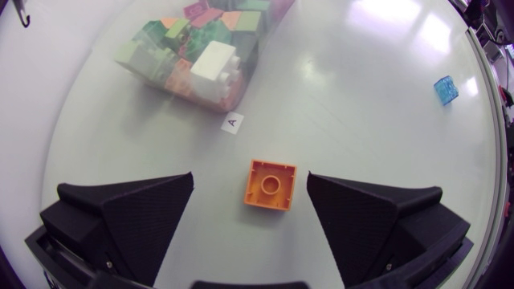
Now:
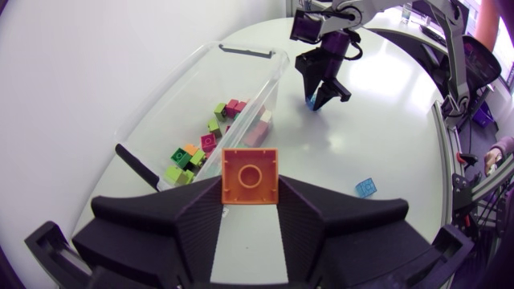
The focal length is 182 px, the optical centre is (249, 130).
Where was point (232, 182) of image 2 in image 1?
moved
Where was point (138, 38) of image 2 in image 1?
out of view
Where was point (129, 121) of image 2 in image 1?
out of view
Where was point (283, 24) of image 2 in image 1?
out of view
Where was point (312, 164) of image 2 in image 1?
[373, 43]
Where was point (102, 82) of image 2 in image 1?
out of view
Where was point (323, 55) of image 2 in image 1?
out of view
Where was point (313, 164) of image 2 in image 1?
[376, 43]
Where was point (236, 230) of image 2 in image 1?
[263, 160]
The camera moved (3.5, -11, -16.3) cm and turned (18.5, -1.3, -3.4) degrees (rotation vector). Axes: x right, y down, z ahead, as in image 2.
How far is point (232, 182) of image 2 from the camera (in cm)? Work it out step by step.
Same point in image 1: it moved, so can't triangulate
Depth by eye ≈ 10.4 cm
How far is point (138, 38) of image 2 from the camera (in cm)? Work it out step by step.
Same point in image 1: out of view, so can't triangulate
Depth by eye ≈ 40.5 cm
